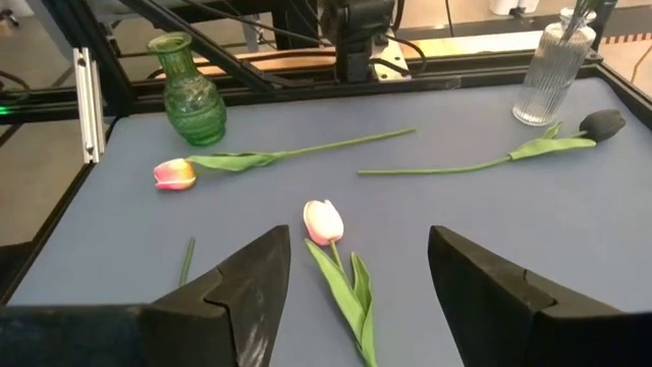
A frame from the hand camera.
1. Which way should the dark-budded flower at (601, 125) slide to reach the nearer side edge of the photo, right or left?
right
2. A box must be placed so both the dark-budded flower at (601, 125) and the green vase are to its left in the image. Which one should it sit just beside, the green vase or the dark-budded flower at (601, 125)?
the dark-budded flower
